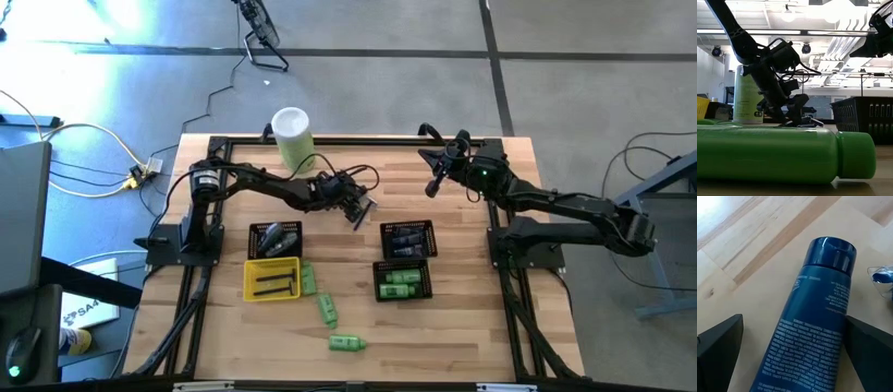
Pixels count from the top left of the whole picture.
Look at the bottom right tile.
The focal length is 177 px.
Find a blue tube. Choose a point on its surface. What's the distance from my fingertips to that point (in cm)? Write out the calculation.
Where the fingertips would meet: at (792, 326), depth: about 11.0 cm
Blue tube: at (810, 327), depth: about 8.7 cm
Ahead = object depth - fingertip depth = 8.7 - 11.0 = -2.3 cm
Right of the fingertips: about 0.7 cm
Down from the fingertips: about -0.4 cm
Straight-line distance = sqrt(ahead^2 + right^2 + down^2) = sqrt((-2.3)^2 + 0.7^2 + (-0.4)^2) = 2.4 cm
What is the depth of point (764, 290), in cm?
11.7
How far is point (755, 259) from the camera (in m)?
0.124
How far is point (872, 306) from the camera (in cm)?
11.2
